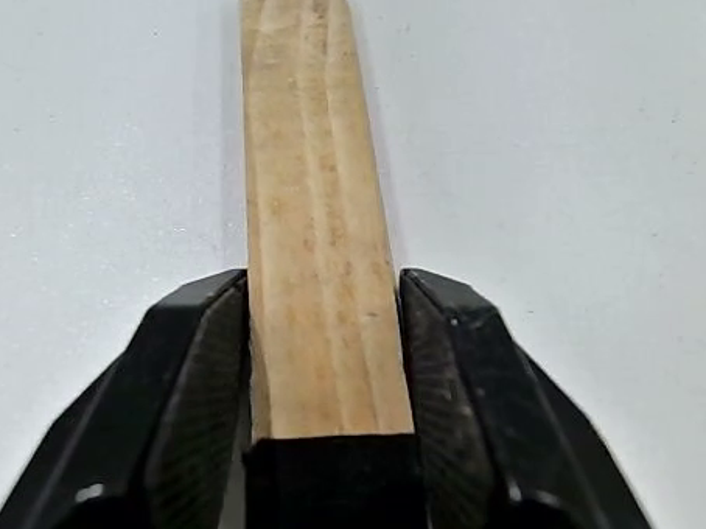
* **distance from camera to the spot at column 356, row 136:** 104 mm
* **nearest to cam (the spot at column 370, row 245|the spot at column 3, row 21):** the spot at column 370, row 245
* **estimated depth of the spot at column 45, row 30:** 130 mm
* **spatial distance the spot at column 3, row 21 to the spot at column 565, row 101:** 160 mm
